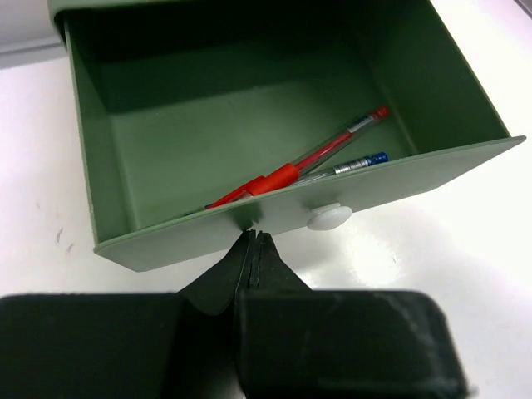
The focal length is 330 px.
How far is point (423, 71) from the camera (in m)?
0.186
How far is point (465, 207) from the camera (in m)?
0.374
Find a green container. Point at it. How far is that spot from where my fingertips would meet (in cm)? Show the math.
Where the fingertips would meet: pixel (254, 240), depth ~ 14.9 cm
Green container: pixel (202, 95), depth ~ 20.1 cm
Forward = object depth - fingertip depth = 20.1 - 14.9 = 5.2 cm
Right of the fingertips ~ -3.5 cm
Down from the fingertips ~ -8.3 cm
Distance = sqrt(forward**2 + right**2 + down**2) = sqrt(5.2**2 + (-3.5)**2 + (-8.3)**2) = 10.4 cm
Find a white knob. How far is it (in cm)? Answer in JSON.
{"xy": [329, 216], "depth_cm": 16.5}
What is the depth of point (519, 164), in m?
0.412
